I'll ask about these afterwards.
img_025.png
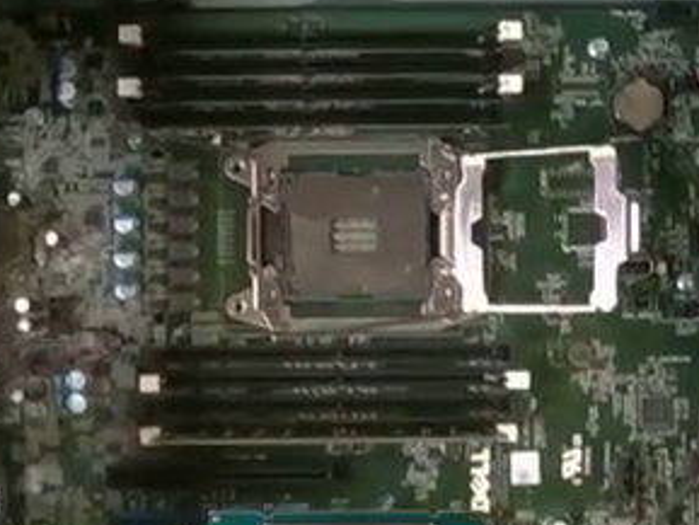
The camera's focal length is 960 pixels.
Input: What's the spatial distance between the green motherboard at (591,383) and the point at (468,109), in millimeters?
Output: Roughly 121 millimeters
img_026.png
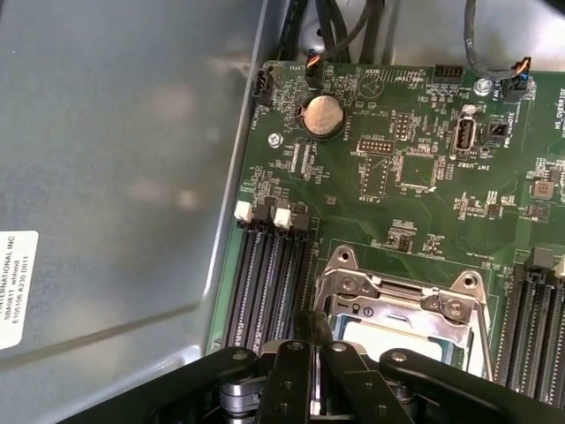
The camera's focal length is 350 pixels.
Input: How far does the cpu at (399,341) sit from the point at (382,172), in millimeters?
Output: Roughly 76 millimeters
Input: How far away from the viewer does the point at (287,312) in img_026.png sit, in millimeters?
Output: Roughly 170 millimeters
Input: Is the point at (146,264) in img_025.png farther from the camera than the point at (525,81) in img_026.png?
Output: Yes
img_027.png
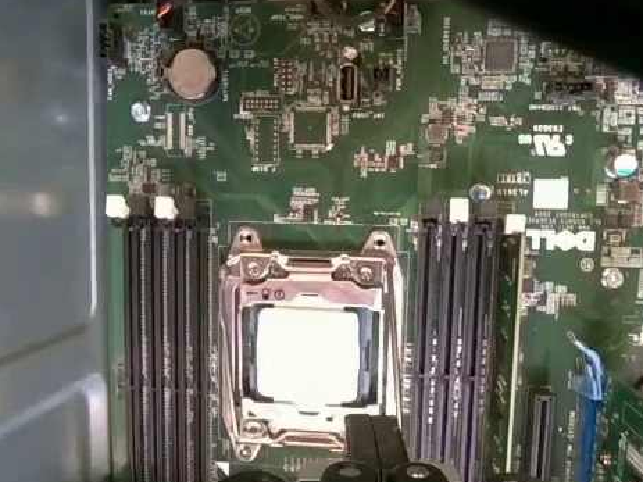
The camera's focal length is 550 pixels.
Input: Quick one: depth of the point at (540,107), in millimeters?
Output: Roughly 213 millimeters
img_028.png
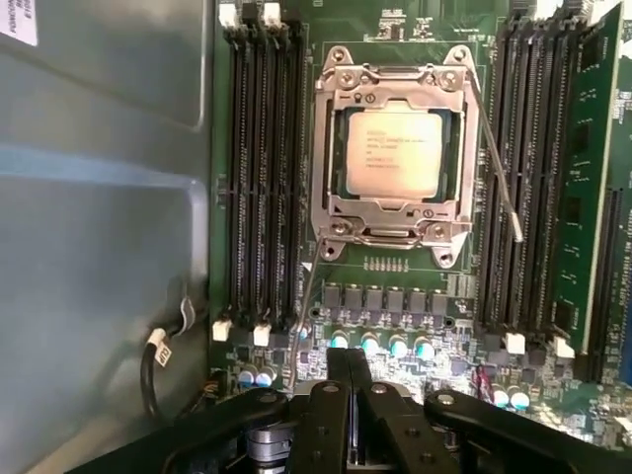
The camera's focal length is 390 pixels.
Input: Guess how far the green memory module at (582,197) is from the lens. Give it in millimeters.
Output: Roughly 158 millimeters
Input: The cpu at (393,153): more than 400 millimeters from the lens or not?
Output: No
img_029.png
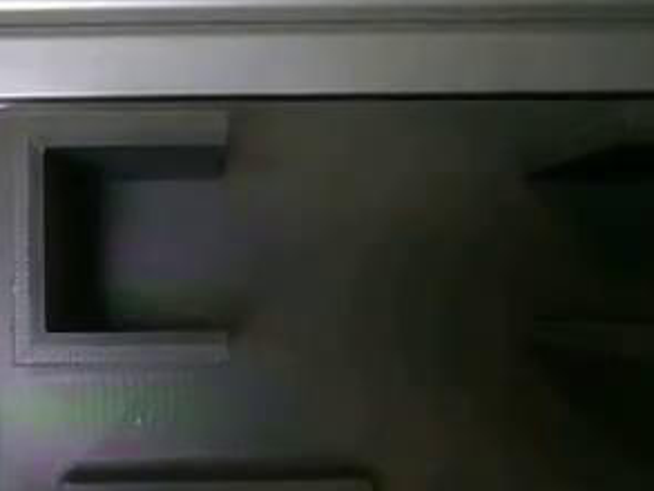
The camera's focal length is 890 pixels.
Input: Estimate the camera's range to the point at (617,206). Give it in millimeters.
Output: Roughly 184 millimeters
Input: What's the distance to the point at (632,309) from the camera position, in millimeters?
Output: Roughly 184 millimeters
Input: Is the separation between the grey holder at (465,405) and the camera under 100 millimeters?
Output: No
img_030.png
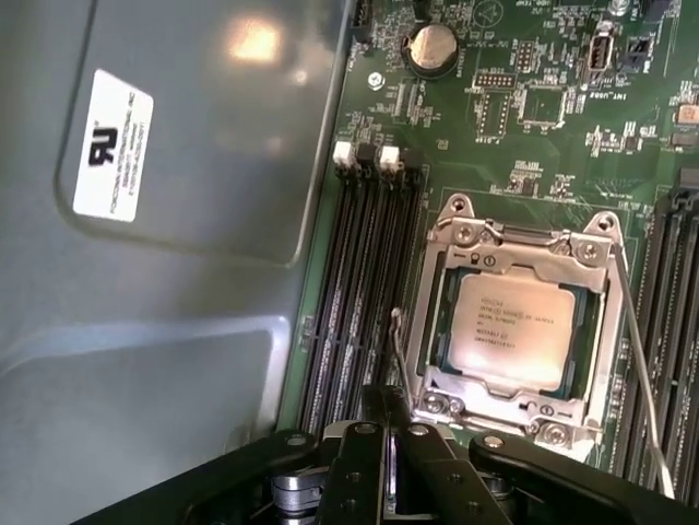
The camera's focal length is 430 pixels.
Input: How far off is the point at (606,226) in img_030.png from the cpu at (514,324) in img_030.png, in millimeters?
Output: Roughly 52 millimeters
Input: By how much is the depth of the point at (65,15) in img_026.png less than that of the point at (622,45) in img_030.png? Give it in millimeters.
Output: 81 millimeters
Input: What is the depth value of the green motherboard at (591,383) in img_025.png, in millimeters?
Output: Roughly 393 millimeters
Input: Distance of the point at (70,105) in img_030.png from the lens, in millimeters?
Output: Roughly 83 millimeters
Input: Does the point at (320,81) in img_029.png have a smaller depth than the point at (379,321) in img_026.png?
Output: No
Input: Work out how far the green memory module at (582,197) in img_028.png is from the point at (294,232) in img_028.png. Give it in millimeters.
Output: Roughly 125 millimeters
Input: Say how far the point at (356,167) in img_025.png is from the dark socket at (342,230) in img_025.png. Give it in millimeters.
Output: Roughly 26 millimeters
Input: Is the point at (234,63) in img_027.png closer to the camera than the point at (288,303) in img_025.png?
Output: Yes
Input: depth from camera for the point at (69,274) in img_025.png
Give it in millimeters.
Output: Roughly 380 millimeters
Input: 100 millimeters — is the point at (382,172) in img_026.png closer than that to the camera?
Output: No
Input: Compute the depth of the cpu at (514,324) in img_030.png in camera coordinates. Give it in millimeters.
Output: Roughly 164 millimeters
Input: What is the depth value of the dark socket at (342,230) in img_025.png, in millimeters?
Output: Roughly 386 millimeters
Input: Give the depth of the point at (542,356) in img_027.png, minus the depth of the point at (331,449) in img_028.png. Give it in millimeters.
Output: 139 millimeters
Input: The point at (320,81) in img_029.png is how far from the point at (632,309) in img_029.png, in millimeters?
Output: Roughly 76 millimeters
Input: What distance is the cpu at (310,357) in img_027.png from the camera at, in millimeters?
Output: Roughly 223 millimeters
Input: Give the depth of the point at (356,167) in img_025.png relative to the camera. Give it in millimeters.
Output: Roughly 387 millimeters
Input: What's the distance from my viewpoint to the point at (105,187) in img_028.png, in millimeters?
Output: Roughly 128 millimeters
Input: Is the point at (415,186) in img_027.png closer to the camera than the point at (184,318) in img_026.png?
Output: No
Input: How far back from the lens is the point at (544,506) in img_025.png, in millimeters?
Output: Roughly 390 millimeters
